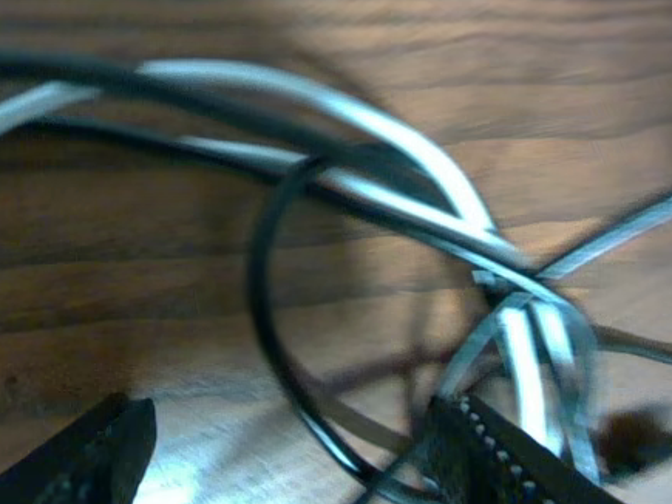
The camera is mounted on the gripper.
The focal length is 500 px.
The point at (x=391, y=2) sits 12.6 centimetres from the camera.
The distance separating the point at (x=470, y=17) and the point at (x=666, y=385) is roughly 14.7 centimetres.
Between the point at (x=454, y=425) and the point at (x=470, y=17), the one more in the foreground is the point at (x=454, y=425).
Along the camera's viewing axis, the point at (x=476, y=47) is 13.9 centimetres out.
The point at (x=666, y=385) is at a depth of 18.9 centimetres.
